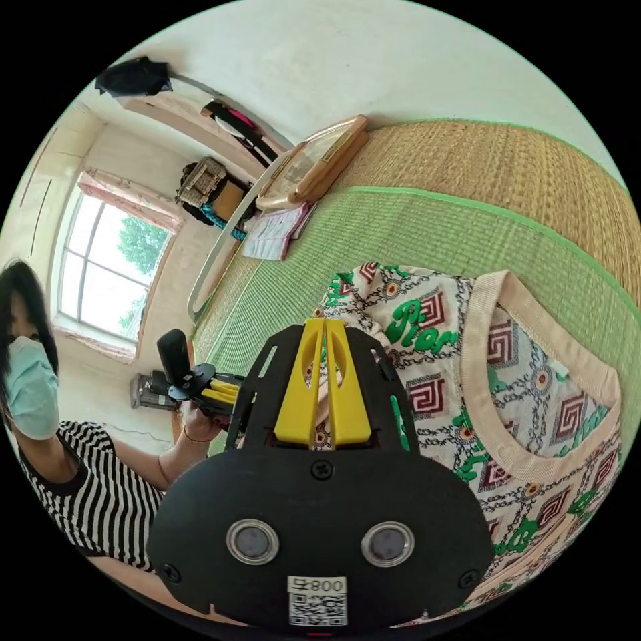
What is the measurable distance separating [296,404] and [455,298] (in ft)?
0.666

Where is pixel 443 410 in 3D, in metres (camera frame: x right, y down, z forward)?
(0.126, 0.088, 0.161)

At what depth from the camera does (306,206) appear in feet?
1.493

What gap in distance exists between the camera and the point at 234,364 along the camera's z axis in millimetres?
508

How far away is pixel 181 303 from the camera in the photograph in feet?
10.047

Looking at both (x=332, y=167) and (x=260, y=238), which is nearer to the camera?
(x=332, y=167)

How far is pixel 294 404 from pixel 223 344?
2.077 ft

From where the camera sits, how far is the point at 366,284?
0.257 meters

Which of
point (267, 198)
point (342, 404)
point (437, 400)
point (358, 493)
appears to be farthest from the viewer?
point (267, 198)

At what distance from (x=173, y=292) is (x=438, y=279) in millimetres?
4035

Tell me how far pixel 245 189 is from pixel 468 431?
2.977m

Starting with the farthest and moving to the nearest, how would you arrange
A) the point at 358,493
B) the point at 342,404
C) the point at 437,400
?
the point at 437,400
the point at 342,404
the point at 358,493

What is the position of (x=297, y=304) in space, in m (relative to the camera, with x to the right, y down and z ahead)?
(-0.052, -0.046, 0.377)

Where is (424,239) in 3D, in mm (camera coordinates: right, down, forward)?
(143, -123, 226)

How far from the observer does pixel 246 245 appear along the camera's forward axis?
0.712 metres

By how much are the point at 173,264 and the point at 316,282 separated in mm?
3637

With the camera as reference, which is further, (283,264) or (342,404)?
(283,264)

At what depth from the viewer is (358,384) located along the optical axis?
0.078m

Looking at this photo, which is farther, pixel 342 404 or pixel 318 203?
pixel 318 203

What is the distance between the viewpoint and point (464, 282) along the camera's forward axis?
0.572 feet

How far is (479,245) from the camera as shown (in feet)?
0.561

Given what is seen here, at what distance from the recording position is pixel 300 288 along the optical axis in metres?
0.386

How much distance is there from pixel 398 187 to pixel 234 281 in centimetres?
68.7
